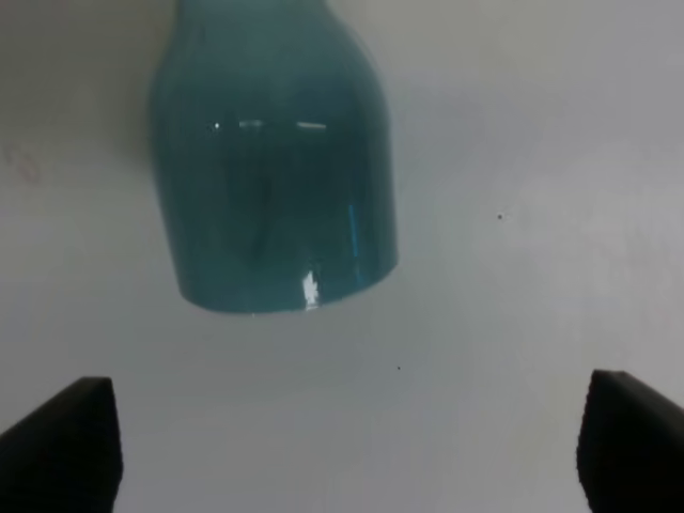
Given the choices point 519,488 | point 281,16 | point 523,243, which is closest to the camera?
point 281,16

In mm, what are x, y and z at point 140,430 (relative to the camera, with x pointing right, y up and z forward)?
(-81, -69, 262)

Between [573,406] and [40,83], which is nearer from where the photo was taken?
[40,83]

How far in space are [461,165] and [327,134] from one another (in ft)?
0.16

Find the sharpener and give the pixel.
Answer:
(273, 182)

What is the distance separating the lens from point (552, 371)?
25.7 cm

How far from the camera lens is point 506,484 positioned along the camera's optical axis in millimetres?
272

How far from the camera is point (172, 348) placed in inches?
9.90

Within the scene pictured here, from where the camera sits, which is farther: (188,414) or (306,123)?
(188,414)

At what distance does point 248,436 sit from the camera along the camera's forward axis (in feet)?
0.86

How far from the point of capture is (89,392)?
0.380 ft

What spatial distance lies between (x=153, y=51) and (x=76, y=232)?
70 mm

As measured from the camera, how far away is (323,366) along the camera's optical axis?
0.835 ft

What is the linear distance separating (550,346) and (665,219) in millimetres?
62

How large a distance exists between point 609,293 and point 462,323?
5.6 cm

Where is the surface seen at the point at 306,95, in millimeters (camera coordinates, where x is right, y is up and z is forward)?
(-13, 54, 219)

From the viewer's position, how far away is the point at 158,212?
0.23 meters

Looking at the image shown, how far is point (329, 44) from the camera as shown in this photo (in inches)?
8.53
